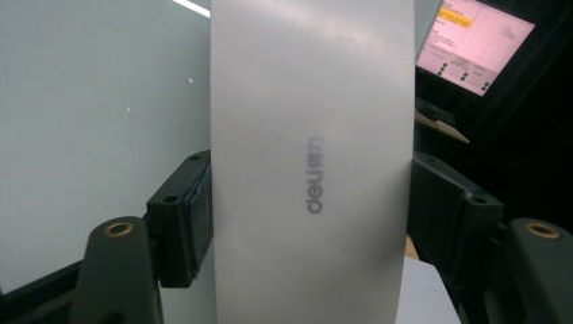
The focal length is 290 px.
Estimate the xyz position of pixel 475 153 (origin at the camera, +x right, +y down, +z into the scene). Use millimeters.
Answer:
(815, -37, 1259)

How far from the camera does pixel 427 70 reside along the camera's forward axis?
1532 mm

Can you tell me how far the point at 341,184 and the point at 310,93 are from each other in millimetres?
29

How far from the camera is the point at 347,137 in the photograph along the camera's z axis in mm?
89

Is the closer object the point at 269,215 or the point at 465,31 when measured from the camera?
the point at 269,215

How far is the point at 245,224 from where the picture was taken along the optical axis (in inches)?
3.57

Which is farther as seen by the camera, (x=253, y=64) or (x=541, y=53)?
(x=541, y=53)

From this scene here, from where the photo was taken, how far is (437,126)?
1256 mm

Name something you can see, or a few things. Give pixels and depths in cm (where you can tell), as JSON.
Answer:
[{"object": "lit screen", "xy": [480, 35], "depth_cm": 139.0}, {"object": "whiteboard", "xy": [102, 135]}, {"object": "eraser", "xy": [311, 135], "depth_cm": 8.8}]

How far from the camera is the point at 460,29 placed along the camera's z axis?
140.0 centimetres

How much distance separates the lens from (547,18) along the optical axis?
1.311m

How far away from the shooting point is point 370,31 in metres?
0.088

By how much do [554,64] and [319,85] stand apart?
1761 mm

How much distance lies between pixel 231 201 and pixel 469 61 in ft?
5.642

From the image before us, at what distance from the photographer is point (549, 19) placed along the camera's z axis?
4.300 ft

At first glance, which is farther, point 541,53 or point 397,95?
point 541,53

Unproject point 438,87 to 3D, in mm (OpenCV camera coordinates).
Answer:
(815, -400, 1562)
